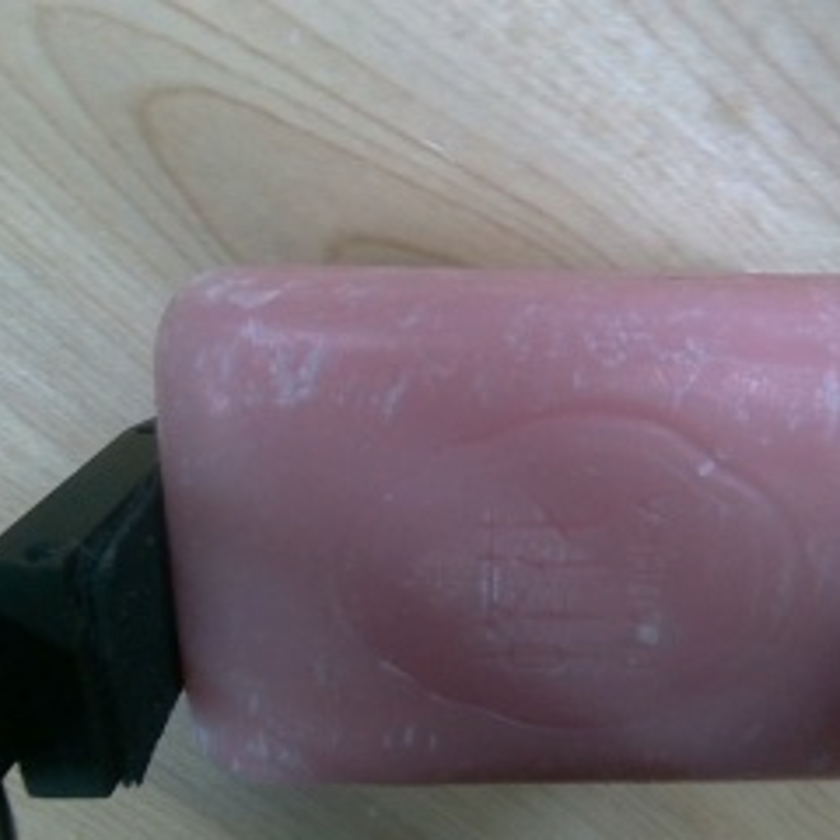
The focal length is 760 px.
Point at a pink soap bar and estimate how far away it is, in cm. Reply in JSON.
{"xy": [565, 498], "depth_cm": 6.8}
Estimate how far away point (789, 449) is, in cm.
6.8
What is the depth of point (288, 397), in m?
0.07
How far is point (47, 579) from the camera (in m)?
0.06
